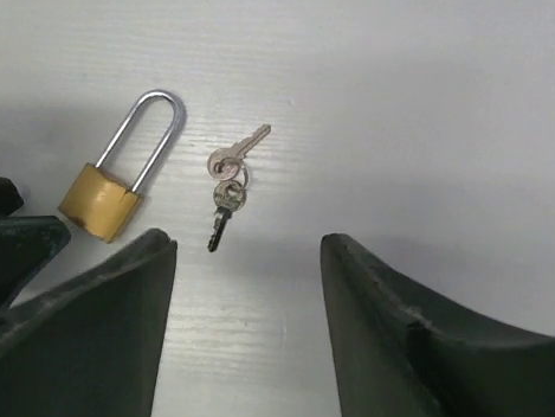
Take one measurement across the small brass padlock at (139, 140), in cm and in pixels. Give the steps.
True span: about 7.5 cm
Endpoints: (84, 228), (170, 93)
Apparent span = sqrt((170 - 84)^2 + (228 - 93)^2) = 160 px
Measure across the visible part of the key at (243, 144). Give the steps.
True span: about 3.4 cm
Endpoints: (212, 176), (263, 125)
Apparent span = sqrt((263 - 212)^2 + (176 - 125)^2) = 72 px
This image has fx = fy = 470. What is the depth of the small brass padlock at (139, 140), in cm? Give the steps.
Distance from the camera = focal length * true span / apparent span = 470 * 7.5 / 160 = 22.0 cm
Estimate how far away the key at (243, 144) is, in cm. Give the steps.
Distance from the camera = focal length * true span / apparent span = 470 * 3.4 / 72 = 22.2 cm
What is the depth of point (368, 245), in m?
0.214
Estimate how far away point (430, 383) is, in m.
0.061
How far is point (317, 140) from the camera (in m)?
0.217
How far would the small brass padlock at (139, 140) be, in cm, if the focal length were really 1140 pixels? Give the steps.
Distance from the camera = focal length * true span / apparent span = 1140 * 7.5 / 160 = 53.4 cm
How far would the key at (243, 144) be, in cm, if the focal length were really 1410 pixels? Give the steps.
Distance from the camera = focal length * true span / apparent span = 1410 * 3.4 / 72 = 66.6 cm
